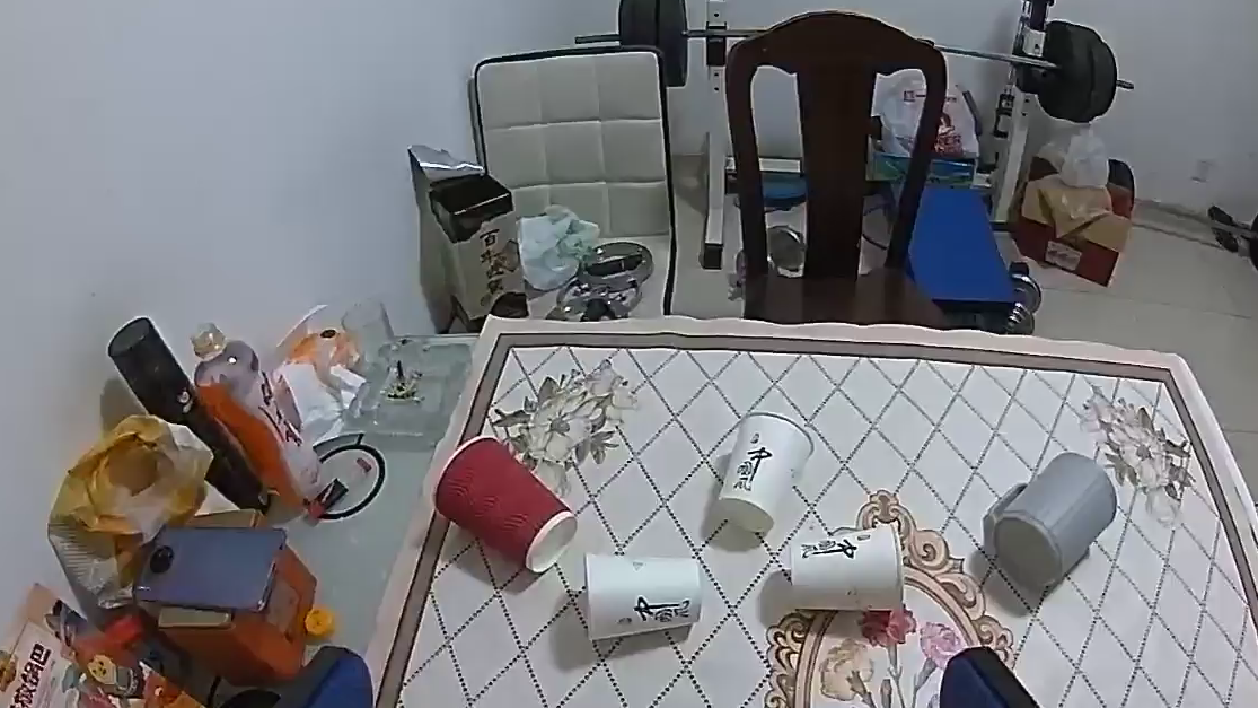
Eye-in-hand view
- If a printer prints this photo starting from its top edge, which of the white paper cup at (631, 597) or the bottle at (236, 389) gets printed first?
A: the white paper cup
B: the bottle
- B
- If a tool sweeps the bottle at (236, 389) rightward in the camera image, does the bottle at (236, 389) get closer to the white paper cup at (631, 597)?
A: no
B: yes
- B
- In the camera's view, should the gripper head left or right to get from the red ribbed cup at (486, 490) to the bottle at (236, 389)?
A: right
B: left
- B
